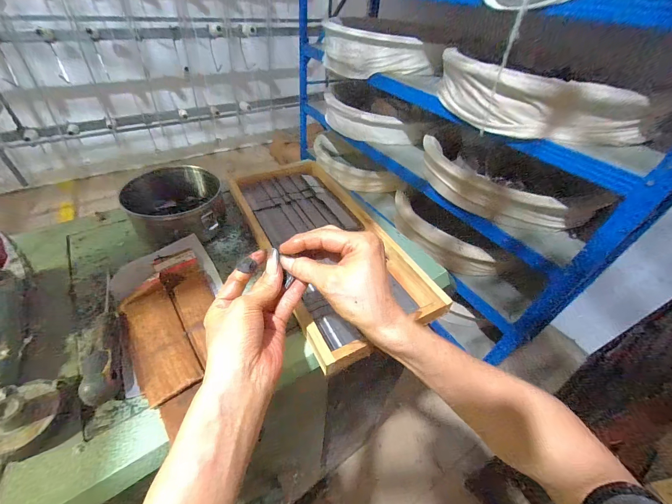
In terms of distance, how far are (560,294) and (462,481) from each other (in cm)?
90.8

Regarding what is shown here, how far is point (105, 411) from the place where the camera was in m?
0.301

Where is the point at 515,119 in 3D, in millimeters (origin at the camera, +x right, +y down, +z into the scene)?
(623, -461, 1009)

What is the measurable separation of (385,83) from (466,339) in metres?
1.488

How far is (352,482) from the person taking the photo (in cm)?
128.8

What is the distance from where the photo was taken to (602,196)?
3.240 feet

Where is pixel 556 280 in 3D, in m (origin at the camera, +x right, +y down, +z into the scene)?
(0.864, 0.111, 1.138)

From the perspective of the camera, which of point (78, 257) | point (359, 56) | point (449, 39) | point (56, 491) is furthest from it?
point (359, 56)

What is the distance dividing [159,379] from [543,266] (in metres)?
1.325

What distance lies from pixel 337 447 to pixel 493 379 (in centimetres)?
130.9

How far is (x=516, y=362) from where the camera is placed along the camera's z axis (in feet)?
4.560

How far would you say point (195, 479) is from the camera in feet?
0.645

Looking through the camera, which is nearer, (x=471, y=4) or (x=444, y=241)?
(x=471, y=4)

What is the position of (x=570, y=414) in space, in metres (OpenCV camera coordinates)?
(0.238, 0.165, 0.295)

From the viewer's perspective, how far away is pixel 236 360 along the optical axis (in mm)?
238

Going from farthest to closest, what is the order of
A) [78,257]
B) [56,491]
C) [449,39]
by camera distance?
[449,39] > [78,257] > [56,491]

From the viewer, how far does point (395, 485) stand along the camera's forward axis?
1.306 m

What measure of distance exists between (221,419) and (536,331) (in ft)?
4.861

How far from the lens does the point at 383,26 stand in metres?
1.401

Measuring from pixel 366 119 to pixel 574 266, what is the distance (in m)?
1.344

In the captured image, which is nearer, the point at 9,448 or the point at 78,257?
the point at 9,448

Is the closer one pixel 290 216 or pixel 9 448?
pixel 9 448

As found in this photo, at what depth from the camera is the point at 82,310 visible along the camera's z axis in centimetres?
37.5
